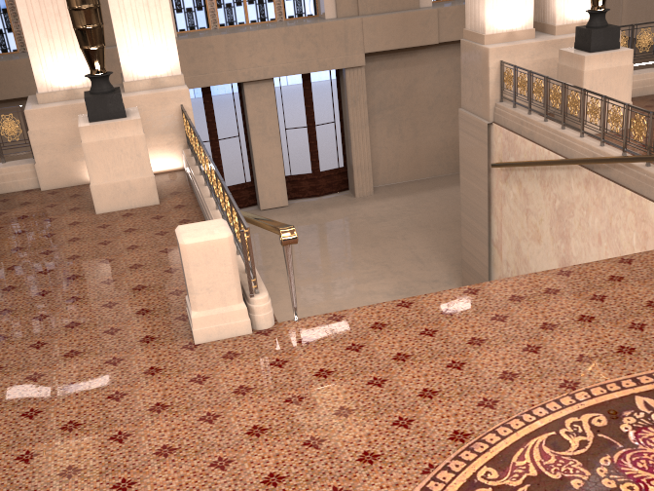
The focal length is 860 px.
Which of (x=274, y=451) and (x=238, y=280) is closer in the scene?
(x=274, y=451)

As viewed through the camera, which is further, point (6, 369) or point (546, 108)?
point (546, 108)

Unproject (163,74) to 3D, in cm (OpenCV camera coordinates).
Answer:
(-200, -208, 1102)

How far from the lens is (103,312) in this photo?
7.19 meters

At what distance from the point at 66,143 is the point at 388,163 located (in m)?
10.1

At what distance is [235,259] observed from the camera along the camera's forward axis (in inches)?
251

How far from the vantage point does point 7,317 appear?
23.9ft

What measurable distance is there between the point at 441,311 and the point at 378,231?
412 inches

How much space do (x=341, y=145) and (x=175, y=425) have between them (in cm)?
1424

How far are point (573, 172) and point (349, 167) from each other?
959cm

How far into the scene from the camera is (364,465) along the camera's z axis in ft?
15.8

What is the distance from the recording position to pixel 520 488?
4.48 m

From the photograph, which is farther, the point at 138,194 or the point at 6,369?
the point at 138,194

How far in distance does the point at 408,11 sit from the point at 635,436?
47.7 ft

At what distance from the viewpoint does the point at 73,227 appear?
936 centimetres

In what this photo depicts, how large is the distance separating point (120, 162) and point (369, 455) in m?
5.74

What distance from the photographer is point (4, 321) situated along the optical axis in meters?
7.19

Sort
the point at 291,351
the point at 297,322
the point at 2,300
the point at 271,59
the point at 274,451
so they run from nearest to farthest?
the point at 274,451 → the point at 291,351 → the point at 297,322 → the point at 2,300 → the point at 271,59

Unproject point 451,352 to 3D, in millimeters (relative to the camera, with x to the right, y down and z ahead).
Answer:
(875, 747, 5976)

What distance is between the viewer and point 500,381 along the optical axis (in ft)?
18.2

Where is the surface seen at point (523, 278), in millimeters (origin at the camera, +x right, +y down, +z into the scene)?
(1616, 268, 7042)

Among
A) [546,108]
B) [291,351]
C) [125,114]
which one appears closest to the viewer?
[291,351]

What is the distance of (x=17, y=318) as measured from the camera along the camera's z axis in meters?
7.24
